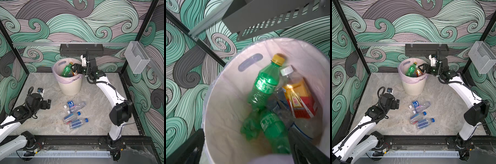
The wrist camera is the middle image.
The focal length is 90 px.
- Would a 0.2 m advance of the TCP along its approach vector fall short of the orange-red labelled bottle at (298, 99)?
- No
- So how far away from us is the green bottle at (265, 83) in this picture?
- Approximately 0.245 m
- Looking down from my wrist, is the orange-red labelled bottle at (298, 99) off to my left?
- No
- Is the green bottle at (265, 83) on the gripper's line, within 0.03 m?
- No
